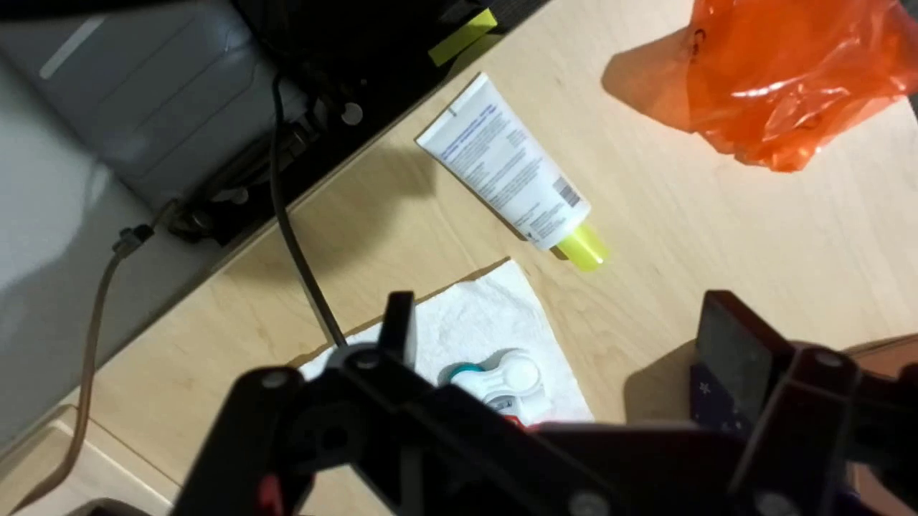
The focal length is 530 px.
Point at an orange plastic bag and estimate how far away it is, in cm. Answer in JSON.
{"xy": [779, 69], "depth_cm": 25.6}
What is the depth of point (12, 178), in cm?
81.0
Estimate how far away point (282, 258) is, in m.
0.34
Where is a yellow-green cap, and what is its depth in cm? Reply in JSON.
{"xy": [581, 246], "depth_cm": 30.7}
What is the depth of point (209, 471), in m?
0.08
